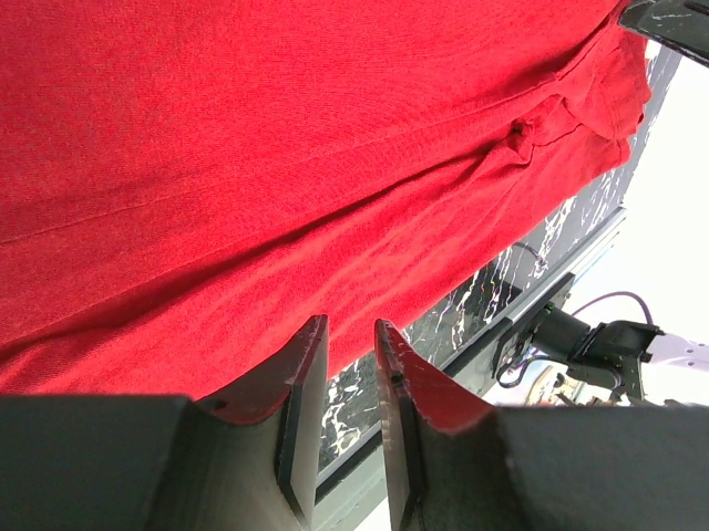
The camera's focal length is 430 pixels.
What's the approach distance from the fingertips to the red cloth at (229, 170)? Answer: 5.2 cm.
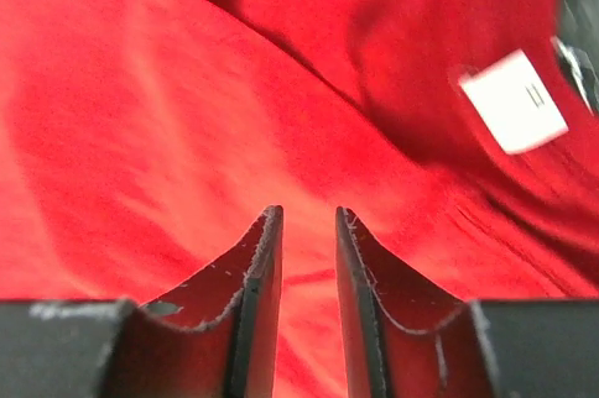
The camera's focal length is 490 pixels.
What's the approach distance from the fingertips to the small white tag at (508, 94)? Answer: 3.2 cm.
